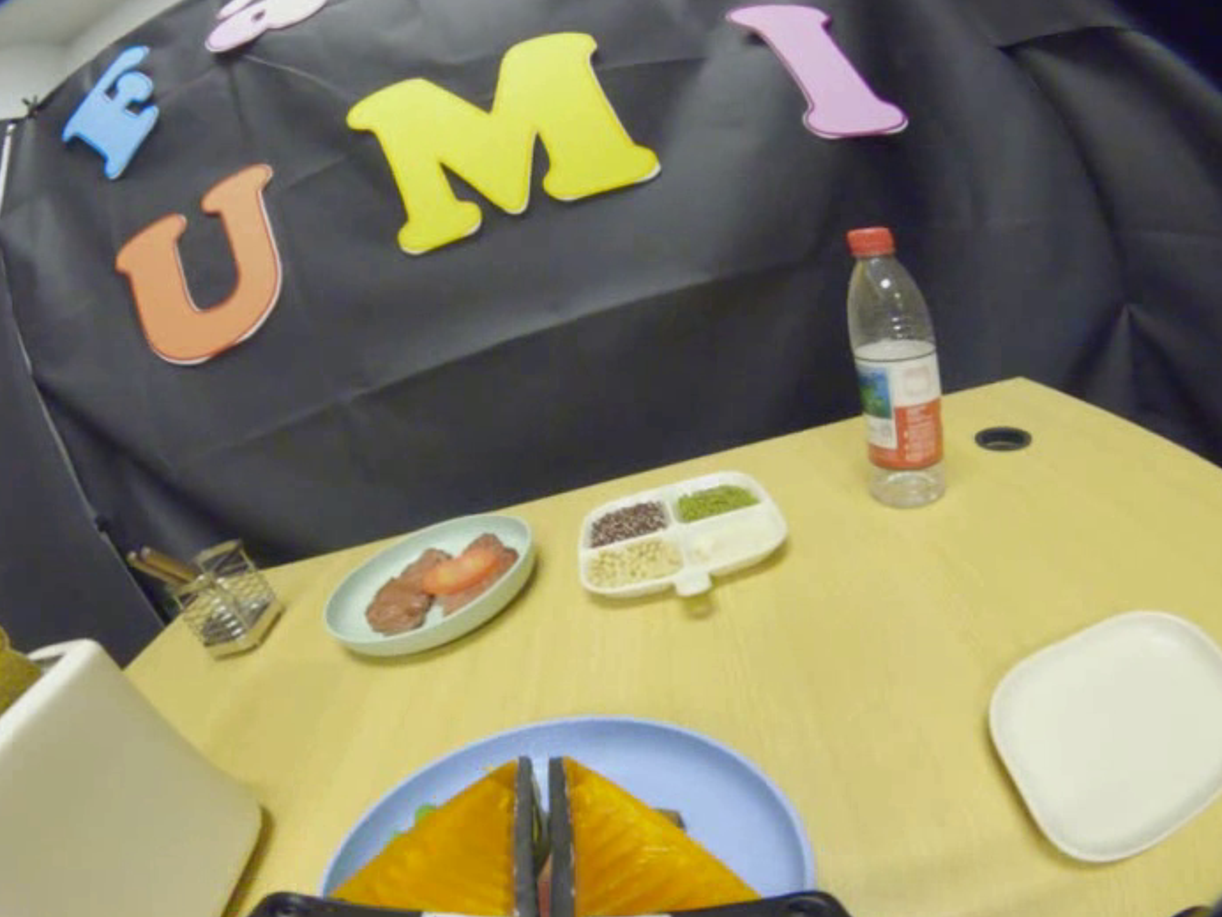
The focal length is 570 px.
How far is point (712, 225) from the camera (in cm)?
61.4
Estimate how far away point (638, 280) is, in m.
0.654
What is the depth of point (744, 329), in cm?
67.0
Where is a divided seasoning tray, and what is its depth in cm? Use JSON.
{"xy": [647, 548], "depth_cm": 44.1}
